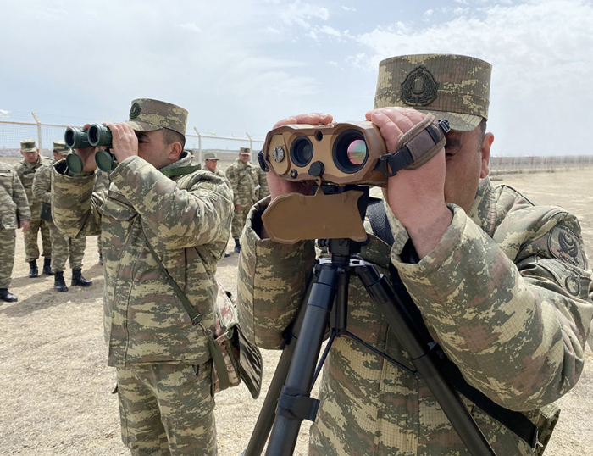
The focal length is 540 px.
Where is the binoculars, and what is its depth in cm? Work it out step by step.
Location: (326, 153)
Endpoints: (260, 152), (384, 153)
Span in pixels = √((384 − 260)² + (153 − 152)²) = 124 px
Physical span ≈ 19.5 cm
Depth = focal length × physical span ÷ span in pixels = 540 × 19.5 ÷ 124 = 84.9 cm
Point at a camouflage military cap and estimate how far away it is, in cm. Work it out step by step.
Location: (437, 86)
Endpoints: (379, 77), (488, 95)
Span in pixels = √((488 − 379)² + (95 − 77)²) = 110 px
Physical span ≈ 20.5 cm
Depth = focal length × physical span ÷ span in pixels = 540 × 20.5 ÷ 110 = 100.6 cm
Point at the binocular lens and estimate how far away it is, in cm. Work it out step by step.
Location: (350, 151)
Endpoints: (348, 173), (351, 130)
Span in pixels = √((351 − 348)² + (173 − 130)²) = 43 px
Physical span ≈ 6.7 cm
Depth = focal length × physical span ÷ span in pixels = 540 × 6.7 ÷ 43 = 84.1 cm
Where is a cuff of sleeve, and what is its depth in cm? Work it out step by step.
Location: (436, 253)
Endpoints: (401, 278), (467, 221)
Span in pixels = √((467 − 401)² + (278 − 221)²) = 87 px
Physical span ≈ 12.4 cm
Depth = focal length × physical span ÷ span in pixels = 540 × 12.4 ÷ 87 = 77.0 cm
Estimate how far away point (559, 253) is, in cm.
93.7
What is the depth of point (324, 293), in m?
0.890
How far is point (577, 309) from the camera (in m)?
0.866
